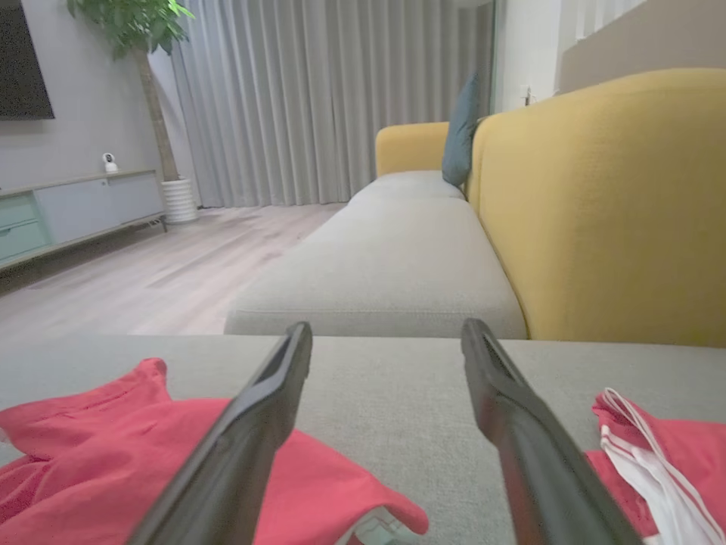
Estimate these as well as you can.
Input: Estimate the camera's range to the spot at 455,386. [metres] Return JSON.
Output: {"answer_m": 0.35}
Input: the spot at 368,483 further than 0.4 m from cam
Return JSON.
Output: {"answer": false}
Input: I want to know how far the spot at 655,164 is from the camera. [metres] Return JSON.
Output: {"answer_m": 0.44}
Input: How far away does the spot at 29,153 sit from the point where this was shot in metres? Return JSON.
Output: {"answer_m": 2.43}
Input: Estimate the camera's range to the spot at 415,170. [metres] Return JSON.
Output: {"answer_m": 2.78}
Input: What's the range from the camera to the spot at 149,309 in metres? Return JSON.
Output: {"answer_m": 1.61}
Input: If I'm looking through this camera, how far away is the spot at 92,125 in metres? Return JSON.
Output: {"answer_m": 2.90}
